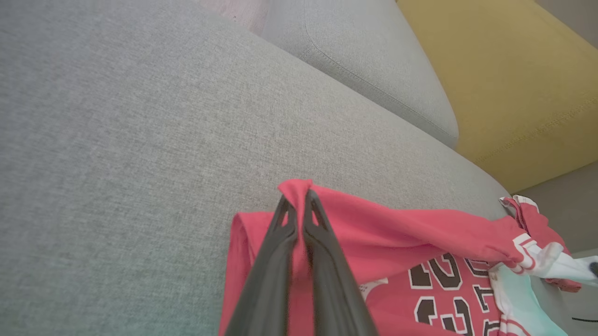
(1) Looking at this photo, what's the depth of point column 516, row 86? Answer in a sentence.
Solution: From where the picture was taken, point column 516, row 86 is about 58.3 cm away.
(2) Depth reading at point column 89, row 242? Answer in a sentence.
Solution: Along the camera's viewing axis, point column 89, row 242 is 10.2 cm out.
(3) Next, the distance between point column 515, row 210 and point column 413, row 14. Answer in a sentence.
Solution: The actual distance between point column 515, row 210 and point column 413, row 14 is close to 103.2 cm.
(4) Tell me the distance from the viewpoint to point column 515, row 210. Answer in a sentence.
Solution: From where the picture was taken, point column 515, row 210 is about 38.2 cm away.
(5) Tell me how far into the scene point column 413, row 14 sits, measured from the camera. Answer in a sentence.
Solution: Along the camera's viewing axis, point column 413, row 14 is 100.9 cm out.
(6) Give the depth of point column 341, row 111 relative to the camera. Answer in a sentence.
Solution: The camera is separated from point column 341, row 111 by 26.9 cm.
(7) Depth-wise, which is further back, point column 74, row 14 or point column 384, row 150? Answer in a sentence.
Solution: Looking at point column 74, row 14 and point column 384, row 150, the one further back is point column 384, row 150.
